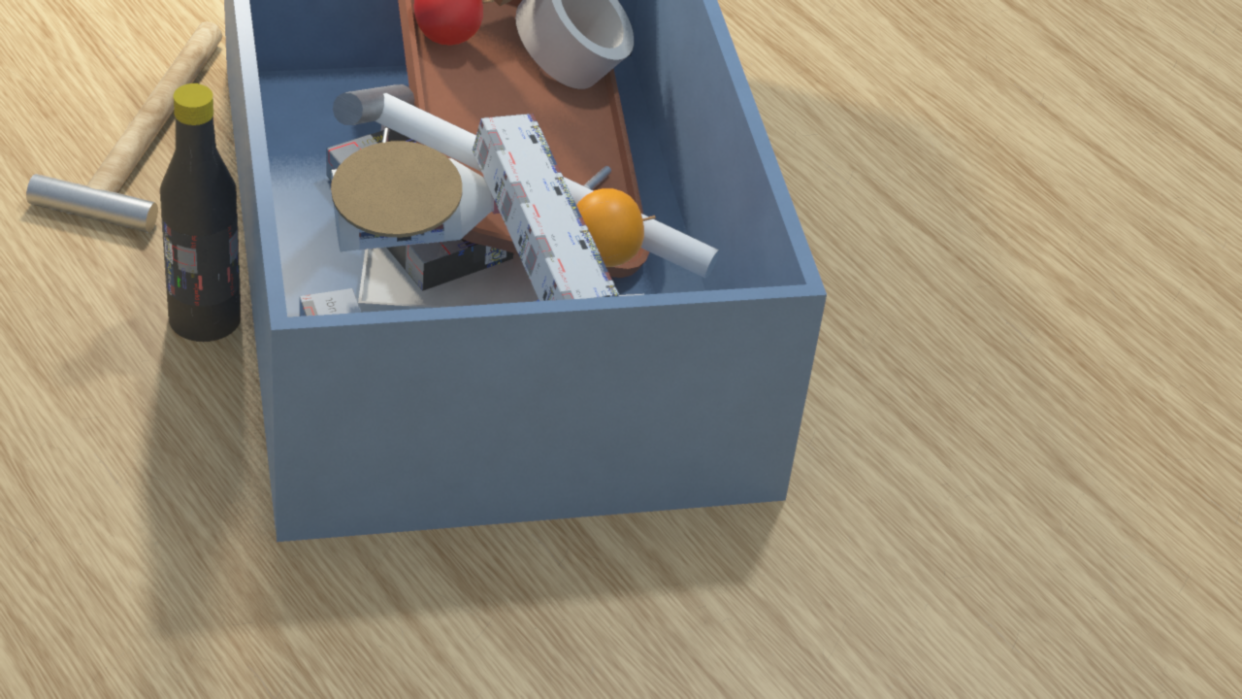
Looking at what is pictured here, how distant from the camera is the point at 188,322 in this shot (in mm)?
1859

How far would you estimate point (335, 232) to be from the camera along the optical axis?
6.499ft

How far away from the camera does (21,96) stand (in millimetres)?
2085

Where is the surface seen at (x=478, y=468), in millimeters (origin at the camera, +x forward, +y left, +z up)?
(1707, 107, -89)

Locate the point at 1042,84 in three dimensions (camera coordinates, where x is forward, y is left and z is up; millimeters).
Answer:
(2238, -416, 261)

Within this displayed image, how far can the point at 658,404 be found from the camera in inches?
66.73

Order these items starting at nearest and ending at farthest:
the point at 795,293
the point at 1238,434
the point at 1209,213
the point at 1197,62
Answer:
the point at 795,293, the point at 1238,434, the point at 1209,213, the point at 1197,62

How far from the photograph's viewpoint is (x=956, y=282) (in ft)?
6.59

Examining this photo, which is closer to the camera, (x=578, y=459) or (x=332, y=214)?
(x=578, y=459)

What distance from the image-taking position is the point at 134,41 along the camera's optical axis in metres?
2.16

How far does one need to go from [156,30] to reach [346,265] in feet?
1.27

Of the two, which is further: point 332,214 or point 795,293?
point 332,214

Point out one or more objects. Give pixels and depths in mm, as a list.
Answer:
- coaster [397,188]: 1790 mm

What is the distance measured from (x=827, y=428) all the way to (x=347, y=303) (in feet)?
1.33

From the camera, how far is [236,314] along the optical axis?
1.88 m

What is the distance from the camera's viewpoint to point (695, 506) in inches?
70.21

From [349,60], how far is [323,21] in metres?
0.05

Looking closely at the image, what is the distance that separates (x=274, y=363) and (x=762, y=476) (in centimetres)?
40.7
